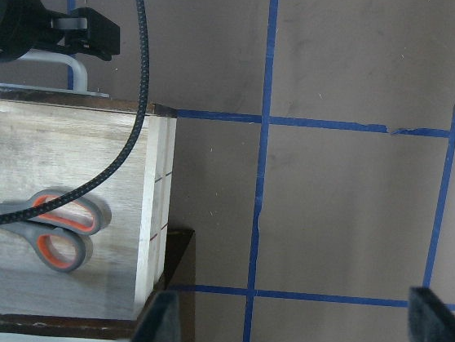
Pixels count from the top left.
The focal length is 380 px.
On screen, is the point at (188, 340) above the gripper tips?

No.

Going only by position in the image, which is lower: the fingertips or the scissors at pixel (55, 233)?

The fingertips.

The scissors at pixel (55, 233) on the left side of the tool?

Yes.

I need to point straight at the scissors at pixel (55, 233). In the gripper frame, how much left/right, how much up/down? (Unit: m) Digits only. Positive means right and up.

[-0.214, -0.035]

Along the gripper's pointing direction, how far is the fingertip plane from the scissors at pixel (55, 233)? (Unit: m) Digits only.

0.199

